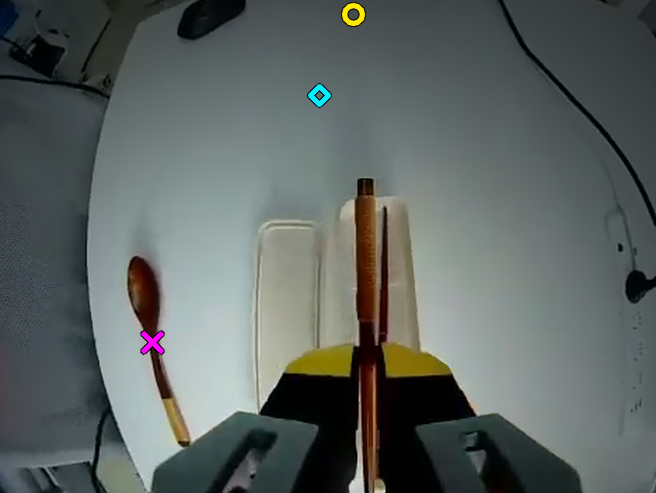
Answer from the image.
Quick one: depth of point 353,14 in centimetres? ~27.6 cm
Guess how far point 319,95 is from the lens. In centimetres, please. ~25.9 cm
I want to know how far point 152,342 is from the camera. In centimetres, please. ~23.0 cm
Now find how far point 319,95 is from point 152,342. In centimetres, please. ~28.1 cm
